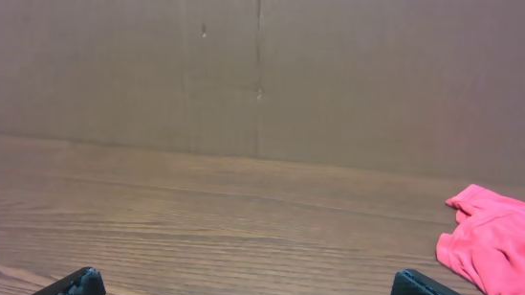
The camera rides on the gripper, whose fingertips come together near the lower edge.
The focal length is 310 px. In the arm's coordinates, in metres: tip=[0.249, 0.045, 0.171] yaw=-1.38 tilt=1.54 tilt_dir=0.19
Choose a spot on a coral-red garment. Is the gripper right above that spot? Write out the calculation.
Coral-red garment: at (504, 251)
Where the gripper would land: below the image
Error right in the image ≈ 0.309 m
Error up in the image ≈ 0.216 m
Image right, in the arm's axes = (cos(yaw), sin(yaw)) = (cos(-1.38), sin(-1.38)) = (0.190, -0.982)
Image up, in the arm's axes = (-sin(yaw), cos(yaw)) = (0.982, 0.190)
Move = error right × image right + error up × image up = 0.309 × (0.190, -0.982) + 0.216 × (0.982, 0.190) = (0.271, -0.262) m
Target = tip + move = (0.249, 0.045) + (0.271, -0.262) = (0.520, -0.217) m
Length of the move = √(0.271² + (-0.262)²) = 0.377 m
Lined up (within 0.02 m)? 0.377 ≥ 0.02, so no
